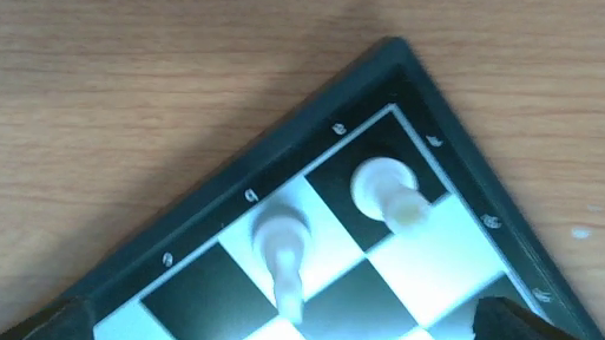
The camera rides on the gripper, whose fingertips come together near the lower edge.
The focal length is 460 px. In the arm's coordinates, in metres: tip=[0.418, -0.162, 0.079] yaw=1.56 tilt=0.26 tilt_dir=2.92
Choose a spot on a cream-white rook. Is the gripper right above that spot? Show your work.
Cream-white rook: pixel (386, 193)
Spot straight below the gripper: (281, 294)
Error right in the picture ≈ 0.028 m
Error up in the picture ≈ 0.021 m
Picture right, in the arm's axes = (cos(yaw), sin(yaw)) = (cos(1.56), sin(1.56)) = (0.011, 1.000)
Picture up, in the arm's axes = (-sin(yaw), cos(yaw)) = (-1.000, 0.011)
Move = error right * picture right + error up * picture up = 0.028 * (0.011, 1.000) + 0.021 * (-1.000, 0.011) = (-0.021, 0.028) m
Target = tip + move = (0.418, -0.162) + (-0.021, 0.028) = (0.397, -0.134) m
Length of the move = sqrt((-0.021)^2 + 0.028^2) = 0.035 m
Lined up (within 0.02 m)? 0.035 >= 0.02, so no
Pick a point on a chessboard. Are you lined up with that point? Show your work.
Chessboard: pixel (231, 337)
Spot straight below the gripper: (281, 294)
Error right in the picture ≈ -0.014 m
Error up in the picture ≈ -0.029 m
Picture right, in the arm's axes = (cos(yaw), sin(yaw)) = (cos(1.56), sin(1.56)) = (0.011, 1.000)
Picture up, in the arm's axes = (-sin(yaw), cos(yaw)) = (-1.000, 0.011)
Move = error right * picture right + error up * picture up = -0.014 * (0.011, 1.000) + (-0.029) * (-1.000, 0.011) = (0.029, -0.014) m
Target = tip + move = (0.418, -0.162) + (0.029, -0.014) = (0.447, -0.176) m
Length of the move = sqrt(0.029^2 + (-0.014)^2) = 0.032 m
Lined up (within 0.02 m)? 0.032 >= 0.02, so no
